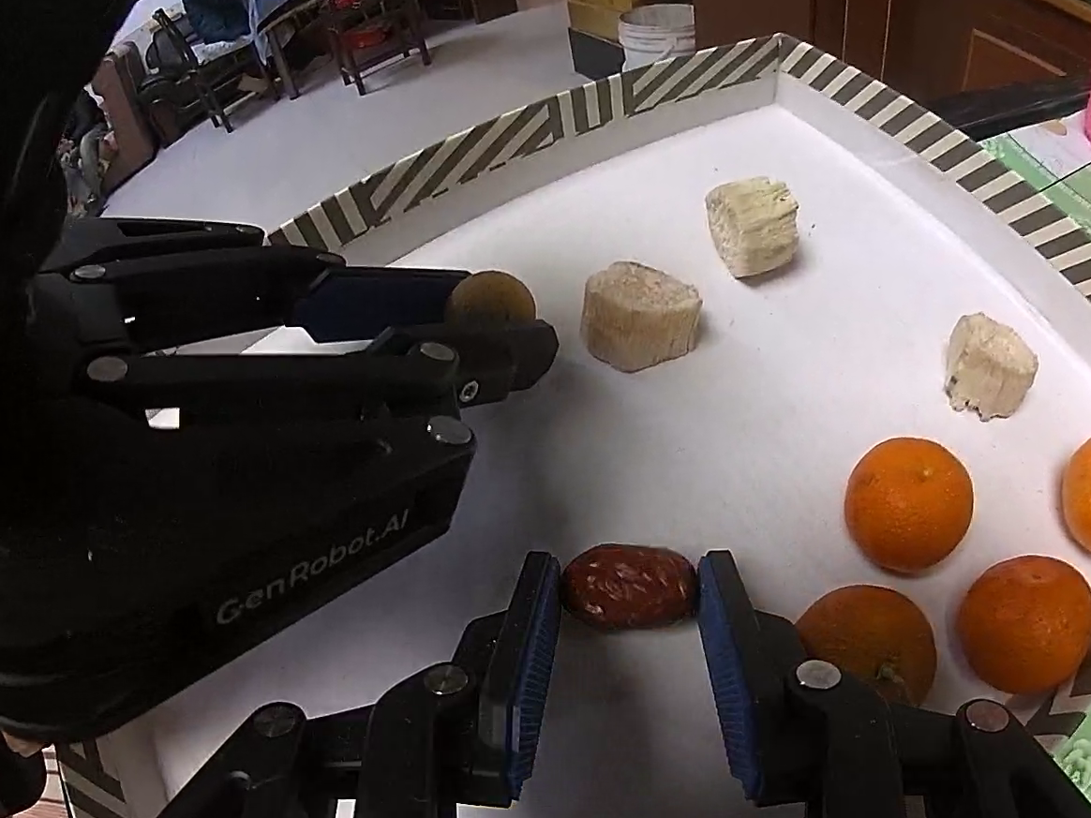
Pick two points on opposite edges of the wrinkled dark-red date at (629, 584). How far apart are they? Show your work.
Actual size ~ 1.7 cm
Opposite edges: (629, 545), (629, 628)
Size in the image = 628 - 545 = 83 px
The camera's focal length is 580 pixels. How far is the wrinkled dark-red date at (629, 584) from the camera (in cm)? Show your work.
Depth = focal length * actual size / size in the image = 580 * 1.7 / 83 = 11.9 cm
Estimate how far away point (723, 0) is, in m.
1.156
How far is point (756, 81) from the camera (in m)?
0.207
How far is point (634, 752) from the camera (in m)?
0.106
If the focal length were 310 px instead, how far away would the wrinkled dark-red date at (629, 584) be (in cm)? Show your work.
Depth = focal length * actual size / size in the image = 310 * 1.7 / 83 = 6.3 cm
